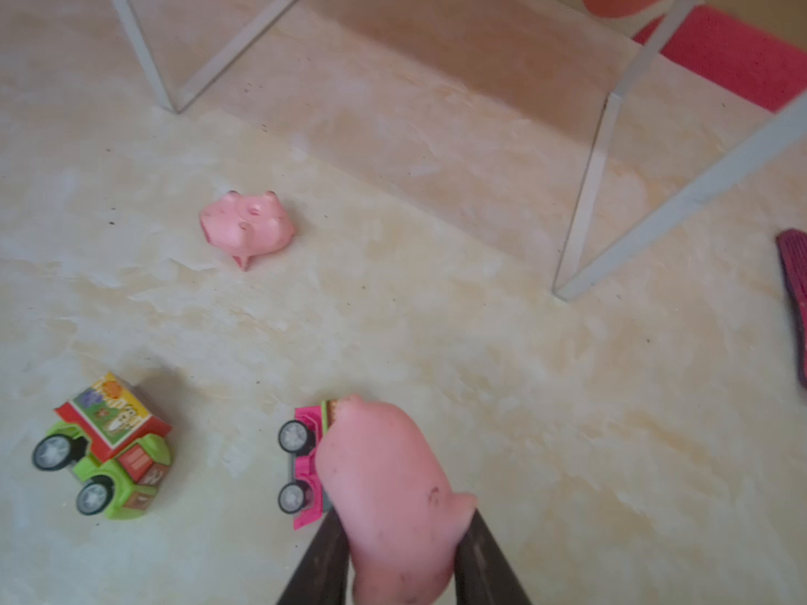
Question: Is it true that the pink pig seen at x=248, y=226 is anywhere but the right half of the image?
Answer: Yes.

Question: Does the right half of the photo contain less or more of the pink pig than the left half?
Answer: Less.

